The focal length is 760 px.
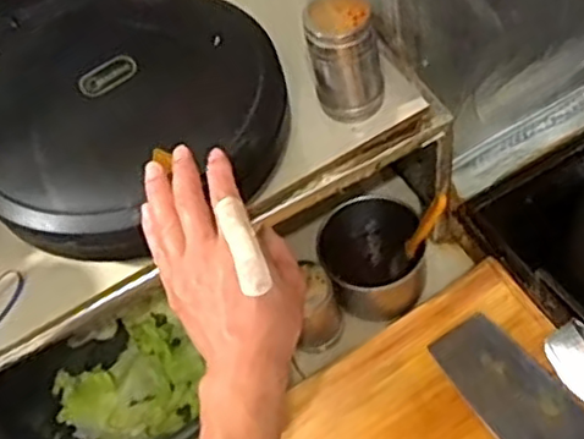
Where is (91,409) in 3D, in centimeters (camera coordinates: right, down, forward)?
(-22.5, 21.6, 88.8)

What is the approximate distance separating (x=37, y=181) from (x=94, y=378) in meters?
0.32

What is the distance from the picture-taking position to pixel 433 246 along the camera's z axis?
3.122 ft

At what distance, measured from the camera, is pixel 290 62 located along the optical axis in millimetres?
795

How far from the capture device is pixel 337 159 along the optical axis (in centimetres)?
73.6

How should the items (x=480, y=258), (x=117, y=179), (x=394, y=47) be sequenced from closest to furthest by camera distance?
(x=117, y=179) → (x=394, y=47) → (x=480, y=258)

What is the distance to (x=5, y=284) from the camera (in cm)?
72.5

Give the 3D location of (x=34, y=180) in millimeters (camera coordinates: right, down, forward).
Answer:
(-210, -31, 665)

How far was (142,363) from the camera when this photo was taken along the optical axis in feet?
2.98

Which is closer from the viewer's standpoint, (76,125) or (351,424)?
(76,125)

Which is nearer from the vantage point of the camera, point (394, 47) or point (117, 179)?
point (117, 179)

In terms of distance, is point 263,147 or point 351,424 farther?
point 351,424

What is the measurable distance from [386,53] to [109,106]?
303 millimetres

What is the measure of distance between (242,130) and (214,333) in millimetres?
184

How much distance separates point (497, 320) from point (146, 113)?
45.3 centimetres

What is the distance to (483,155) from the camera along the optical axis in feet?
3.35

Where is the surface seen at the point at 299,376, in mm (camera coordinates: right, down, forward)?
(11, 186, 897)

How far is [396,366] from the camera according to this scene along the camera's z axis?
0.86 metres

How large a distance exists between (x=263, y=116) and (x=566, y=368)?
328 millimetres

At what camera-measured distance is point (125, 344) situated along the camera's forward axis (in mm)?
930

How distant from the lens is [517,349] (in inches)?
32.45

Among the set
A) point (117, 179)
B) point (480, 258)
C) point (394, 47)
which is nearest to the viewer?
point (117, 179)

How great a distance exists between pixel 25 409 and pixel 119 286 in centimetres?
23.7
